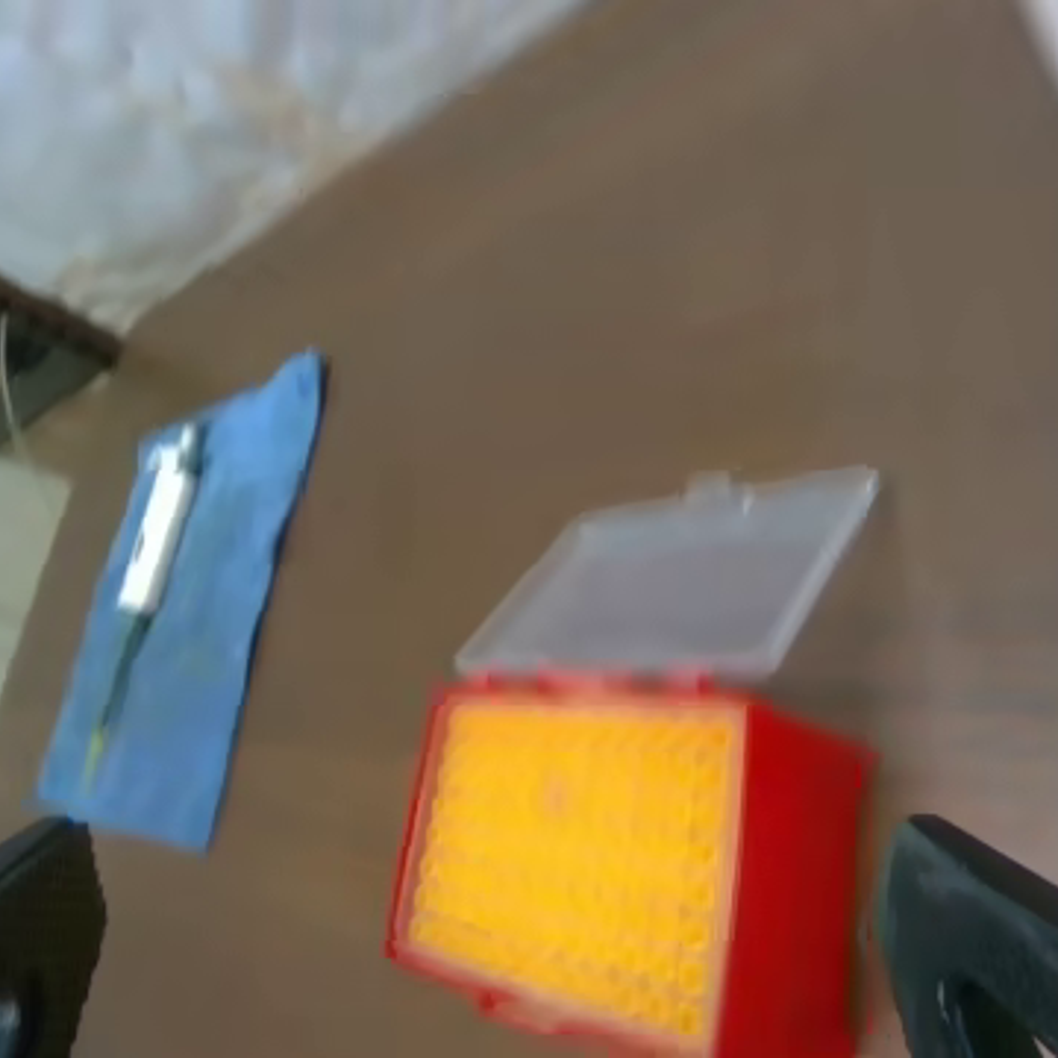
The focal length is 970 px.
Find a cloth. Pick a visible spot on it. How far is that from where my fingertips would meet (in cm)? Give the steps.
Where the fingertips would meet: at (488, 877), depth ≈ 9.7 cm
Cloth: at (154, 794), depth ≈ 58.2 cm
Forward = object depth − fingertip depth = 58.2 − 9.7 = 48.5 cm
Right of the fingertips ≈ -20.1 cm
Down from the fingertips ≈ 12.2 cm
Distance = √(forward² + right² + down²) = √(48.5² + (-20.1)² + 12.2²) = 53.9 cm
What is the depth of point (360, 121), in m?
0.674
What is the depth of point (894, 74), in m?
0.345
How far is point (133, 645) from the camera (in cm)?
68.9
